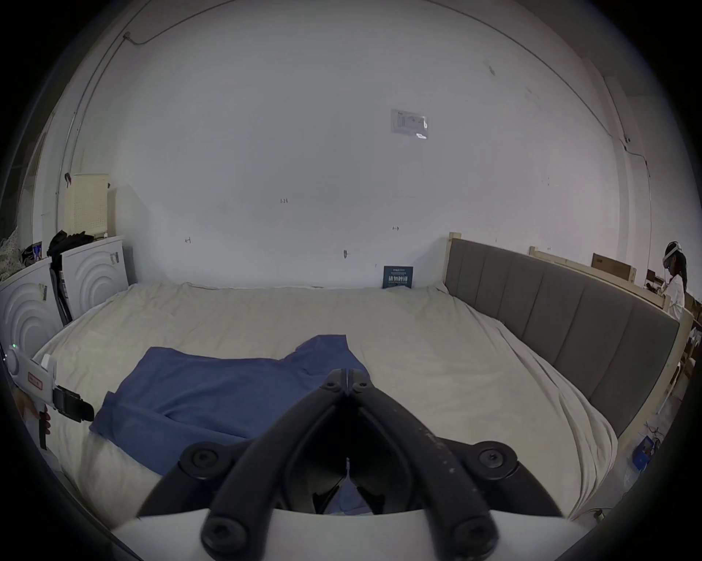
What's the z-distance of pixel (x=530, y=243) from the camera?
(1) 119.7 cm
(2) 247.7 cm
(1)
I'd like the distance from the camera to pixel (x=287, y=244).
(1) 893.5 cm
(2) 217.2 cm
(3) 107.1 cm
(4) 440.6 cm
(3)
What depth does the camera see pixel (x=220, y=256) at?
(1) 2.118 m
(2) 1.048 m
(2)
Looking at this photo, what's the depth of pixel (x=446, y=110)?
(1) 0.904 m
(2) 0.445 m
(1)
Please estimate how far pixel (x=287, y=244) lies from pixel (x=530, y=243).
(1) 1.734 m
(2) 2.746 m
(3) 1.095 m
(1)
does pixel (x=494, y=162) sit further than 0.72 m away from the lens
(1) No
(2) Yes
(2)
